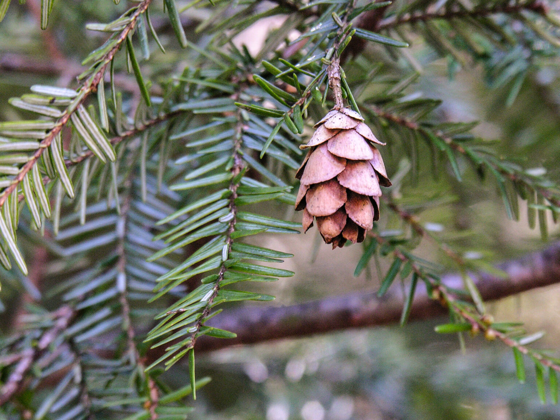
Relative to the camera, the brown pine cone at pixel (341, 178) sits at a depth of 9.4 centimetres.
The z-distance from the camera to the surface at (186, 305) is 10.0 centimetres.
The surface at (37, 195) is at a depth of 10.1 centimetres.
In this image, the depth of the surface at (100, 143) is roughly 10.2 centimetres.
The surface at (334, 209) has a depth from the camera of 9.4 centimetres.
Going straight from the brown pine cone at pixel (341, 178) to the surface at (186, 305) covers 3.4 centimetres.
